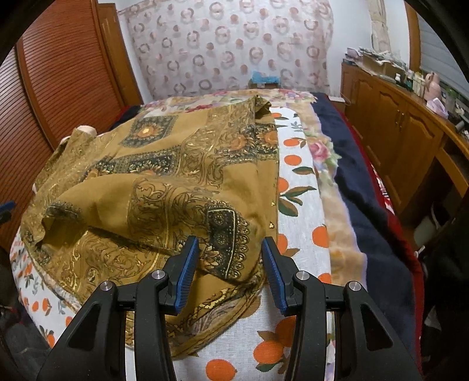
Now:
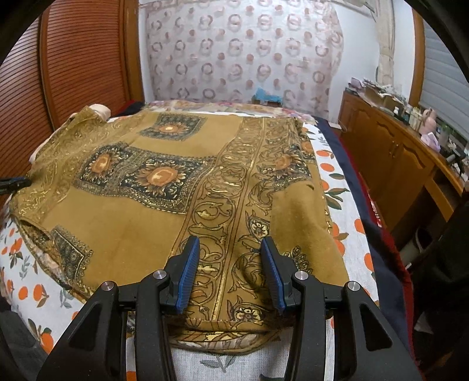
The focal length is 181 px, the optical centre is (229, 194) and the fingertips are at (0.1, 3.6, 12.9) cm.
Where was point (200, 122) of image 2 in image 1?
[173, 120]
